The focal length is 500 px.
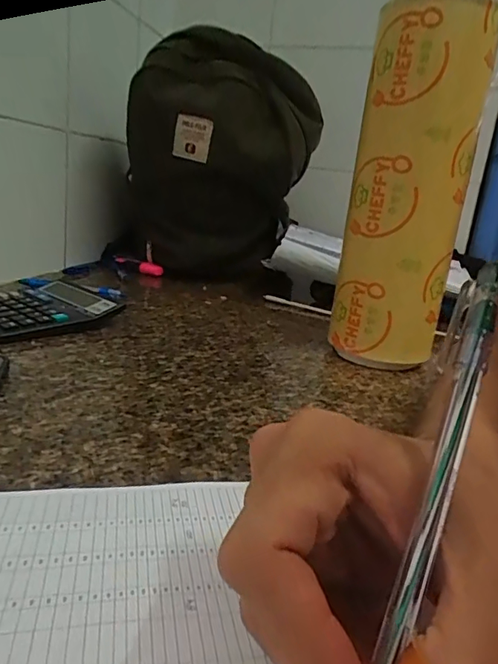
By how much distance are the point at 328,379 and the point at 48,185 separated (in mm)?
635

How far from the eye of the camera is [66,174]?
80.7 cm

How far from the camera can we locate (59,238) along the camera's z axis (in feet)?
3.395

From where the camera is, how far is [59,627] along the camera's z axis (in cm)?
15.8

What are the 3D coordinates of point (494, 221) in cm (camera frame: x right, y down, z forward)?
(41.1, -18.5, 83.6)

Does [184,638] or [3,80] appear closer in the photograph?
[184,638]

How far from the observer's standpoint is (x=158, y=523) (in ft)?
0.692

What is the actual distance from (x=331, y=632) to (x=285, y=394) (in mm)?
270

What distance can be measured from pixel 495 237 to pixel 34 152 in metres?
0.738

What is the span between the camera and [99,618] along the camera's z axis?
6.42 inches

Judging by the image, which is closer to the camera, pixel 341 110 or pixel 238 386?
pixel 238 386

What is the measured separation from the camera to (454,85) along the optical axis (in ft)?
1.343

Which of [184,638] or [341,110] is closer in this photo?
[184,638]

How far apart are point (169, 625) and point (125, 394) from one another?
0.210 meters

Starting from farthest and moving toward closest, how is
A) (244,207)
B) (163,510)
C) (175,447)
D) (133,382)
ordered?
(244,207)
(133,382)
(175,447)
(163,510)

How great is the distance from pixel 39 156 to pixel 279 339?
18.42 inches

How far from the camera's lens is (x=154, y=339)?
0.489 meters

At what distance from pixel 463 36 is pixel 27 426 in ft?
1.435

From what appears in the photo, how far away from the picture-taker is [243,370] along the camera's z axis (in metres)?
0.434

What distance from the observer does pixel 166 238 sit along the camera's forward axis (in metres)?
0.764

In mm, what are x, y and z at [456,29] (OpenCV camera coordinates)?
(167, -243, 401)

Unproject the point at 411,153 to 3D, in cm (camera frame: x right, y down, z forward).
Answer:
(13.8, -15.2, 42.4)

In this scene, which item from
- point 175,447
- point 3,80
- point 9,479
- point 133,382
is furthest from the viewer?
point 3,80
